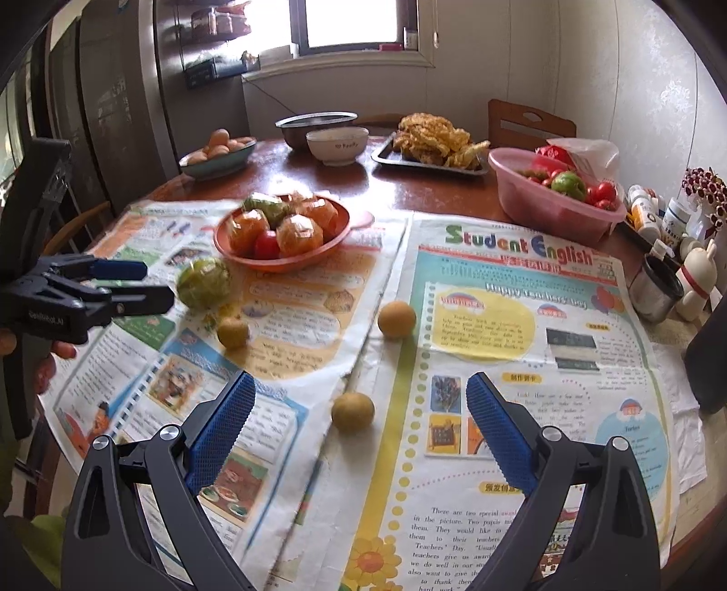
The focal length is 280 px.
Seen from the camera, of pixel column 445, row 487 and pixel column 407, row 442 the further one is pixel column 407, row 442.
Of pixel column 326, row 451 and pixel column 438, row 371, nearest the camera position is pixel column 326, row 451.
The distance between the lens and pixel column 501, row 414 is 8.1cm.
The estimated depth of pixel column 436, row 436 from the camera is 14.3cm.
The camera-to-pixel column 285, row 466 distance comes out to 13.1cm.
